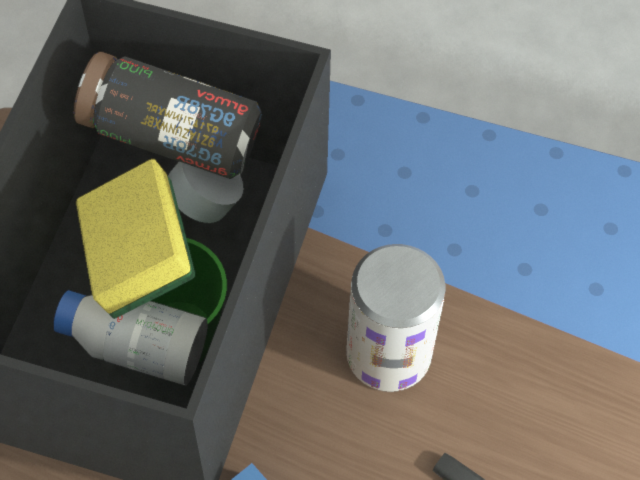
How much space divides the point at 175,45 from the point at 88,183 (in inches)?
6.34

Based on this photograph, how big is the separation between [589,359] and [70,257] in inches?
16.53

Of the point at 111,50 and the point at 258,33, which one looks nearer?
the point at 258,33

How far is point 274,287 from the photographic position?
38.83 inches

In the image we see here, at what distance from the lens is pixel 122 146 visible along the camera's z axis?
110.8 centimetres

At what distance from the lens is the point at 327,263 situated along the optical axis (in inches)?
41.69

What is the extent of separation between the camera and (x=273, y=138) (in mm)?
1066

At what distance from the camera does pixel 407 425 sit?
0.992 m

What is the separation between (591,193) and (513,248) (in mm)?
87

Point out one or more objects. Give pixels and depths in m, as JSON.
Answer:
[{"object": "sponge", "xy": [134, 239], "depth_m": 0.882}, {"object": "bottle", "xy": [136, 336], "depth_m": 0.884}]

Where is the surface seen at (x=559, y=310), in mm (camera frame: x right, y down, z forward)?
(191, 56, 1043)

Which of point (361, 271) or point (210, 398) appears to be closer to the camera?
point (210, 398)

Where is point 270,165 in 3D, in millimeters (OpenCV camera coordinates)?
(-42, -63, 1100)

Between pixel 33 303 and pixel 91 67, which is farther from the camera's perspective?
pixel 33 303

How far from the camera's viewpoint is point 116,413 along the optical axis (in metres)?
0.843

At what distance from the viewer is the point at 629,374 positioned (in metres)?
1.014

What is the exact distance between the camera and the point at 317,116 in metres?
0.972

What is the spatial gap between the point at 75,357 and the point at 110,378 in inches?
1.31
